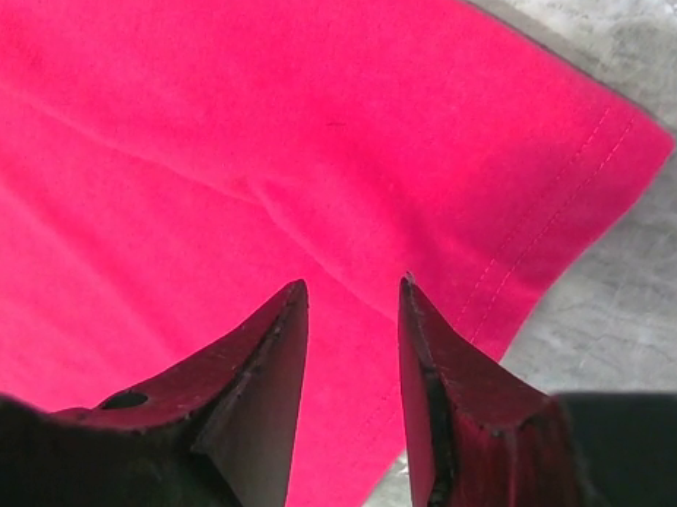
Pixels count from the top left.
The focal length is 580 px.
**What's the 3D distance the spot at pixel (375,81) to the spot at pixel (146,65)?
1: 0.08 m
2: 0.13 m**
1

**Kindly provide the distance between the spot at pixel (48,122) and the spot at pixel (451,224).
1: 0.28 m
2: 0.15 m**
2

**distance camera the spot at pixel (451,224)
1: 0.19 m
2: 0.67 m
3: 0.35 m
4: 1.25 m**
1

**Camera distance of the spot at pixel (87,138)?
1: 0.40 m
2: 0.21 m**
2

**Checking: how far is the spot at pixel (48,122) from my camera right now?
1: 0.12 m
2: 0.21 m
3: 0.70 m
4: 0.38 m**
2

